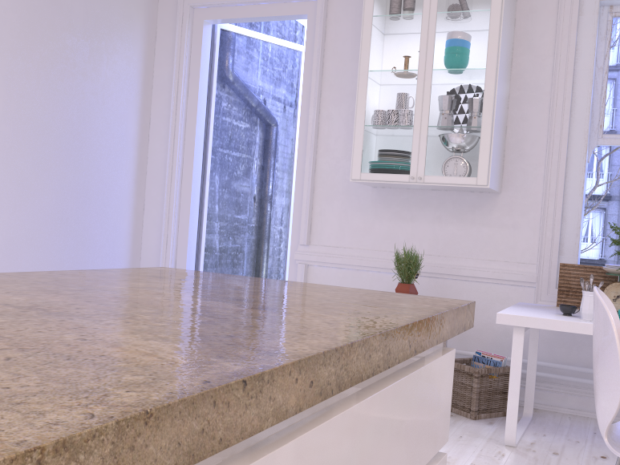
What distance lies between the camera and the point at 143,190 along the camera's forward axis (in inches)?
209

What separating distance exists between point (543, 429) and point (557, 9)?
2381mm

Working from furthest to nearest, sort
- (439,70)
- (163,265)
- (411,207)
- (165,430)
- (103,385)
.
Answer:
(163,265) → (411,207) → (439,70) → (103,385) → (165,430)

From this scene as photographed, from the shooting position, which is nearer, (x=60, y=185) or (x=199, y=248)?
(x=60, y=185)

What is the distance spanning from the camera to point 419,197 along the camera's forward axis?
4.45m

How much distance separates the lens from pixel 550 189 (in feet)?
13.5

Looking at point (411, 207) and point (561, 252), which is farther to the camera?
point (411, 207)

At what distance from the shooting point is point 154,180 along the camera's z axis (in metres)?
5.28

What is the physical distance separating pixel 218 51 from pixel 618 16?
2.78 m

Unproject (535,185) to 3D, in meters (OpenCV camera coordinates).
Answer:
(1.32, -0.28, 4.17)

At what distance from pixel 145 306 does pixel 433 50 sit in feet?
11.5

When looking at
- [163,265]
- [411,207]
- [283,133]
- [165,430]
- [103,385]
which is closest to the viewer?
[165,430]

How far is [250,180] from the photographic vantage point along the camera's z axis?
566 cm

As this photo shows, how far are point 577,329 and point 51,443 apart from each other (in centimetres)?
308

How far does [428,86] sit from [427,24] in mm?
352

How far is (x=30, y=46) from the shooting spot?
4247 millimetres

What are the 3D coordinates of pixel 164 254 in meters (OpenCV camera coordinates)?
(-1.06, 0.16, 5.20)

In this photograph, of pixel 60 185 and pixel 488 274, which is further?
pixel 60 185

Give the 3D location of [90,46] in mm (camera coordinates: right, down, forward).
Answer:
(-1439, -1221, 4694)

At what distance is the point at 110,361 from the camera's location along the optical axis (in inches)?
20.2

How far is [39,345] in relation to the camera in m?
0.55

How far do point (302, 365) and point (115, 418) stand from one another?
228 mm

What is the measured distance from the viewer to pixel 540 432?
3.56 metres
